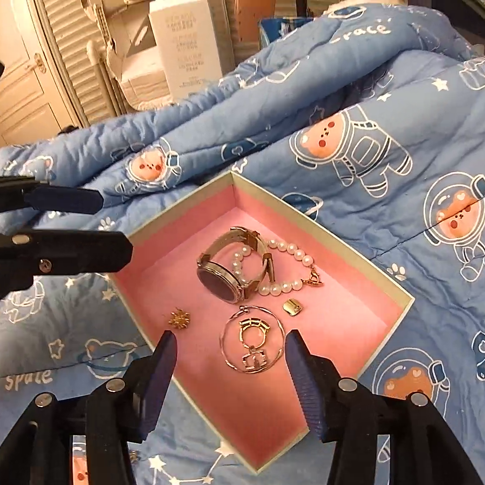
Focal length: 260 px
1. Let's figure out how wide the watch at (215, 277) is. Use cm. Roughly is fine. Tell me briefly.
To fit around the watch at (215, 277), the fingers should spread 6 cm.
